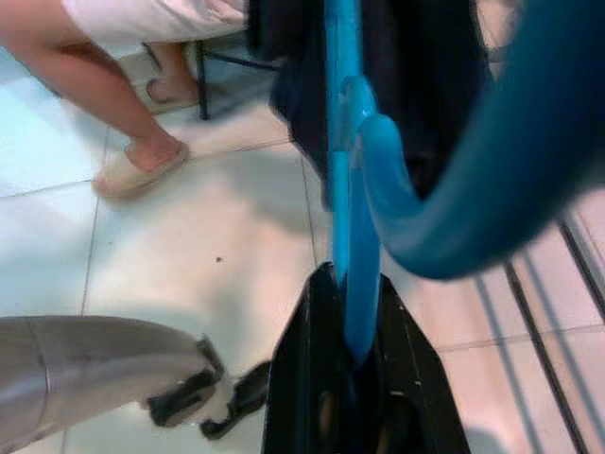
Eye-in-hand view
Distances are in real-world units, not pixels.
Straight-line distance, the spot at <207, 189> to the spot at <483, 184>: 34in.
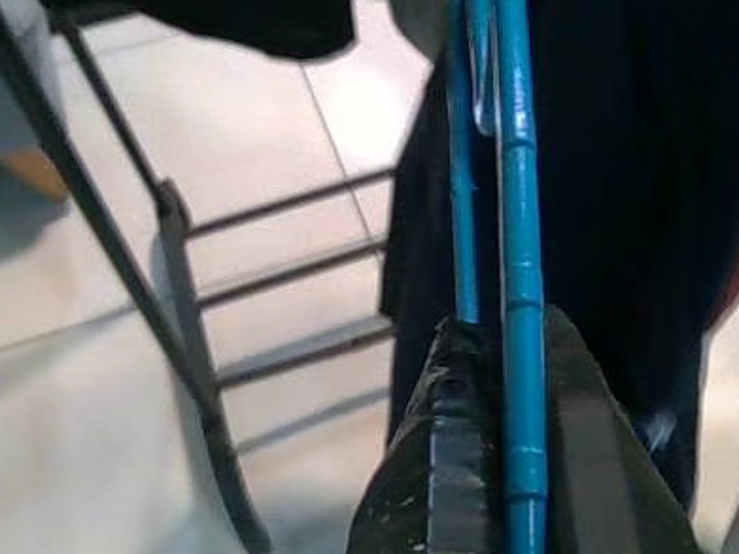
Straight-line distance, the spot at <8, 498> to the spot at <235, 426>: 10in.
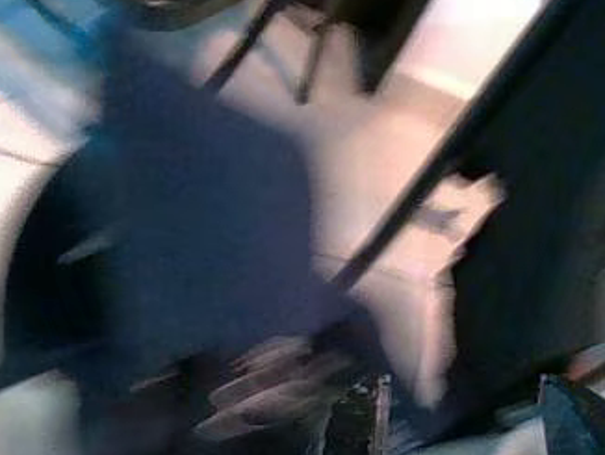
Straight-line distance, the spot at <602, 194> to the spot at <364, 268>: 11in.
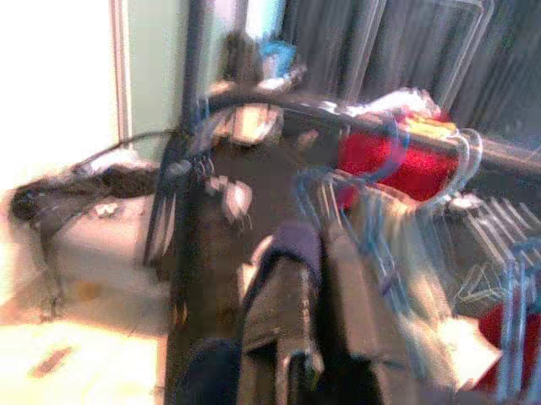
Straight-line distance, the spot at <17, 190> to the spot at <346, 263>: 42in.
